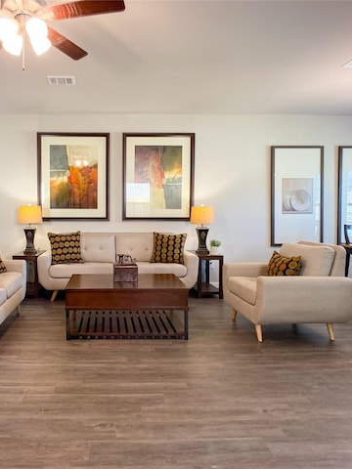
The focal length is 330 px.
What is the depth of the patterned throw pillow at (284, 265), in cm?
314.5
